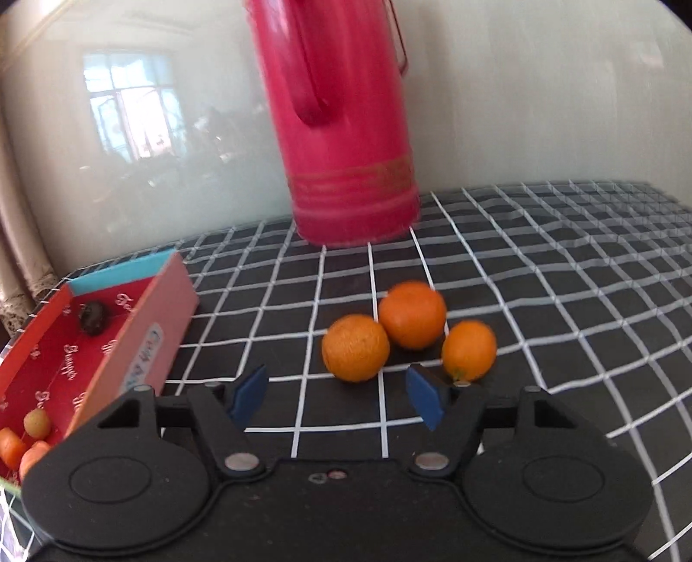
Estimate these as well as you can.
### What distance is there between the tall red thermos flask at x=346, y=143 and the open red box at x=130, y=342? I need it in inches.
9.5

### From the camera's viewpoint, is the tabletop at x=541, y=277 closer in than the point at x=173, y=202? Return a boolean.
true

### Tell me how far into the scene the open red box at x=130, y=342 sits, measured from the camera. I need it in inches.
6.8

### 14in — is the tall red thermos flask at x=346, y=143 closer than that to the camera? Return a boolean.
true

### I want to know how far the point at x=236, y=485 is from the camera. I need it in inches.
1.9

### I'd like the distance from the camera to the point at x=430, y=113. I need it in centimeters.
37.1

